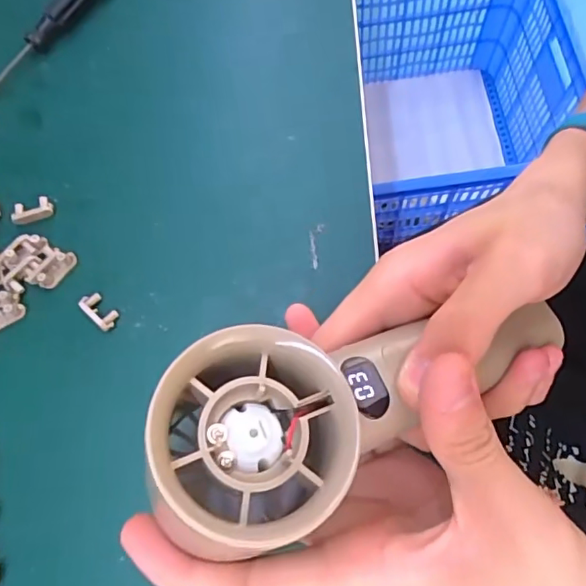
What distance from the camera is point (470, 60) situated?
0.999 m

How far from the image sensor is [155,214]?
10.34 inches

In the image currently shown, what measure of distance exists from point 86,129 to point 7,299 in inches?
3.72

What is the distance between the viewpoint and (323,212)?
250 millimetres

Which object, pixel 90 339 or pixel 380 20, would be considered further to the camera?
pixel 380 20

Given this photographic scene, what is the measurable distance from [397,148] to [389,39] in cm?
20.8

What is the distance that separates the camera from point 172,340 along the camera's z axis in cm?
24.2

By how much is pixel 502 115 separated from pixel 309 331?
98.7 centimetres

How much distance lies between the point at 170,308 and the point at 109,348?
0.104ft

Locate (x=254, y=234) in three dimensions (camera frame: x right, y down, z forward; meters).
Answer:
(-0.019, -0.030, 0.256)

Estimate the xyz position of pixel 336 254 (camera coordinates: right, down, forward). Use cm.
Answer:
(2.1, -1.9, 24.3)

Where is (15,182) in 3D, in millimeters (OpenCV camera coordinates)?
(-138, -56, 264)

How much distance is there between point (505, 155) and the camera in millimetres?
1009

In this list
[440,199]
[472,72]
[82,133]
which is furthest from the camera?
[472,72]

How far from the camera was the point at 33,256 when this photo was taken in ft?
0.824

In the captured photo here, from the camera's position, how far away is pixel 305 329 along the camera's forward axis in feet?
0.680

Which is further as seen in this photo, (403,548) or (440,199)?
(440,199)

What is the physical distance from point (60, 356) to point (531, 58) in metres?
0.906

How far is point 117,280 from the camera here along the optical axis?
250 mm

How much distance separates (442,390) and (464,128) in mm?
979

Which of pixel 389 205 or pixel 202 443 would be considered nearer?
pixel 202 443

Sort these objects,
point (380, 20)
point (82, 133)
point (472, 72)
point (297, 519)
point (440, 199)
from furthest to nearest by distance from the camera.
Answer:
point (472, 72), point (380, 20), point (440, 199), point (82, 133), point (297, 519)

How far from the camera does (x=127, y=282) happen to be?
0.250 meters
